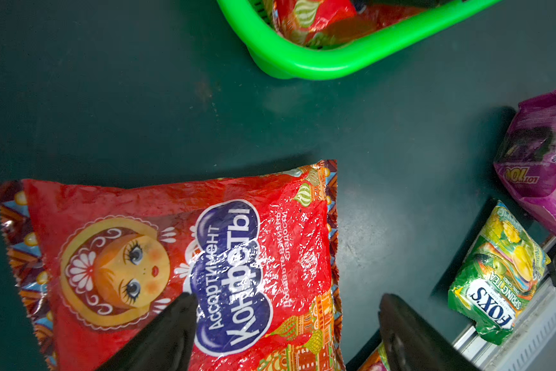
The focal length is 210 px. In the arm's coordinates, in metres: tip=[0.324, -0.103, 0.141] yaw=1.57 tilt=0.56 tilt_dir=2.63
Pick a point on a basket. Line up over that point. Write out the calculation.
Basket: at (284, 60)
Going straight down, the gripper lands at: (260, 254)
Gap right in the picture ≈ 0.008 m
Gap up in the picture ≈ 0.123 m
Picture right, in the arm's axes = (cos(yaw), sin(yaw)) = (cos(1.57), sin(1.57)) = (0.001, 1.000)
Picture up, in the arm's axes = (-sin(yaw), cos(yaw)) = (-1.000, 0.001)
Move = gap right × picture right + gap up × picture up = 0.008 × (0.001, 1.000) + 0.123 × (-1.000, 0.001) = (-0.123, 0.008) m
Goal = tip + move = (0.324, -0.103) + (-0.123, 0.008) = (0.201, -0.095) m
Length of the move = √((-0.123)² + 0.008²) = 0.123 m
Lined up before the move (within 0.02 m)? 0.123 ≥ 0.02, so no
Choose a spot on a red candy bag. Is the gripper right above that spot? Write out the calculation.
Red candy bag: at (108, 250)
Going straight down, the gripper lands at: (260, 254)
Gap right in the picture ≈ -0.103 m
Gap up in the picture ≈ 0.012 m
Picture right, in the arm's axes = (cos(yaw), sin(yaw)) = (cos(1.57), sin(1.57)) = (0.001, 1.000)
Picture up, in the arm's axes = (-sin(yaw), cos(yaw)) = (-1.000, 0.001)
Move = gap right × picture right + gap up × picture up = -0.103 × (0.001, 1.000) + 0.012 × (-1.000, 0.001) = (-0.012, -0.103) m
Goal = tip + move = (0.324, -0.103) + (-0.012, -0.103) = (0.312, -0.206) m
Length of the move = √((-0.012)² + (-0.103)²) = 0.104 m
Lined up (within 0.02 m)? 0.104 ≥ 0.02, so no
